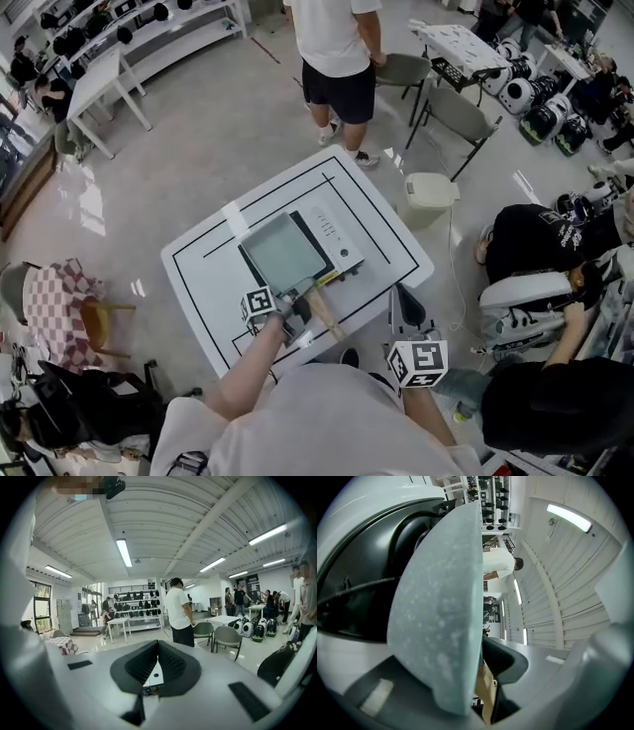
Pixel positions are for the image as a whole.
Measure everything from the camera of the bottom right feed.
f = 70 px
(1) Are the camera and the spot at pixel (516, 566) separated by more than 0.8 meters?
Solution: yes
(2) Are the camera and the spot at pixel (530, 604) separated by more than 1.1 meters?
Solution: yes
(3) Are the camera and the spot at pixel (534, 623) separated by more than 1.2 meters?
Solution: yes
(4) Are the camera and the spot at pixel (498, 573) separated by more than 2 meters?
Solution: no
